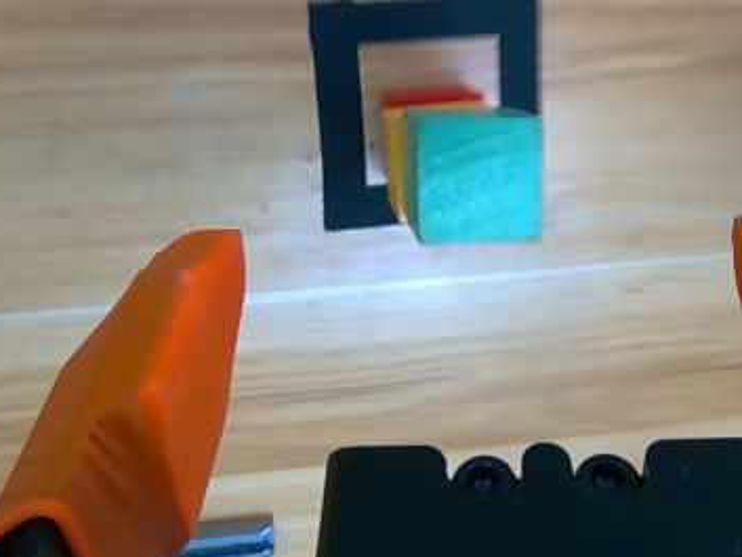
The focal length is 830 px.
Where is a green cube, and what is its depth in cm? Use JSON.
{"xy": [473, 175], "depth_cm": 26.2}
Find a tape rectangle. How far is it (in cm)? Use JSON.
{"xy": [345, 116], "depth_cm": 37.1}
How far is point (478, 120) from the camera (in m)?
0.259
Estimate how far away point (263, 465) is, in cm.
40.1
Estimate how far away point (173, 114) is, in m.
0.360
